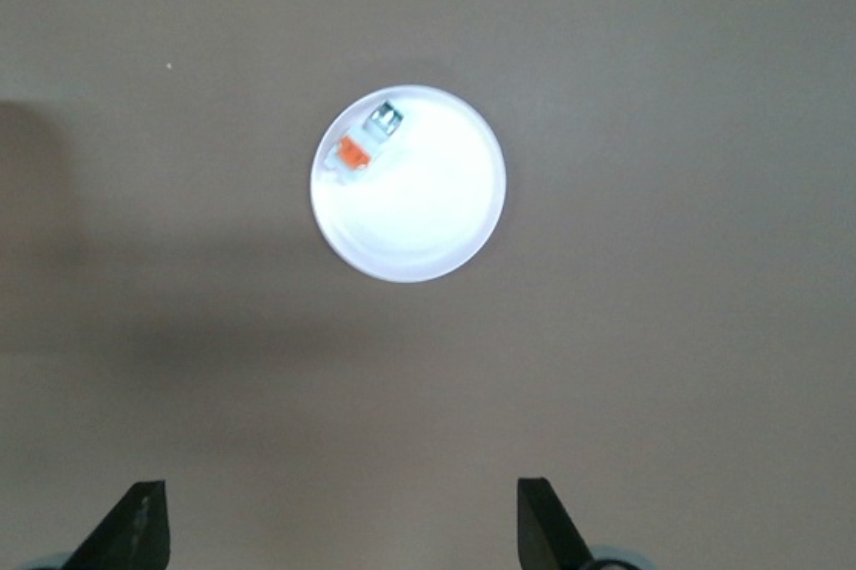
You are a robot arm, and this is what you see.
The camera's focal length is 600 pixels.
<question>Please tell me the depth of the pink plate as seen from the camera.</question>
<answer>About 58.4 centimeters</answer>
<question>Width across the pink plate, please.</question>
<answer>About 18.8 centimeters</answer>
